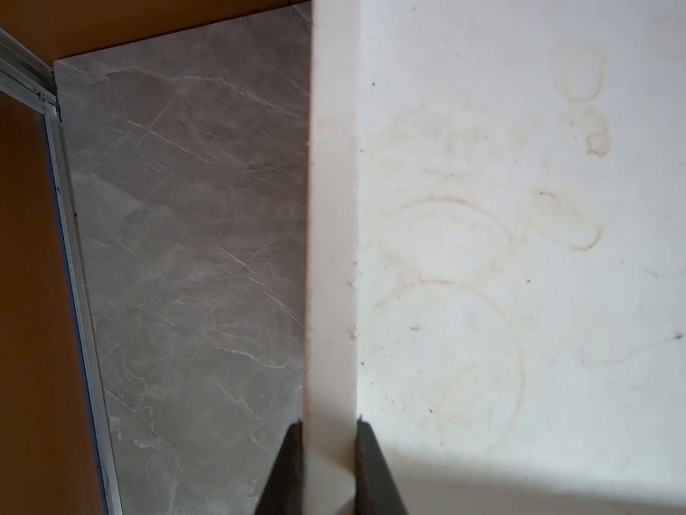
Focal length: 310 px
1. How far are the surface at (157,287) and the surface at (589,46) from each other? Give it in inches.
15.6 inches
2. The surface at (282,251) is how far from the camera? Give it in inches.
13.9 inches
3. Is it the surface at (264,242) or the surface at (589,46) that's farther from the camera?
The surface at (264,242)
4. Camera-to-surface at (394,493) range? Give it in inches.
2.4 inches
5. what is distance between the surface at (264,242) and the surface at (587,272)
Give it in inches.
11.7 inches
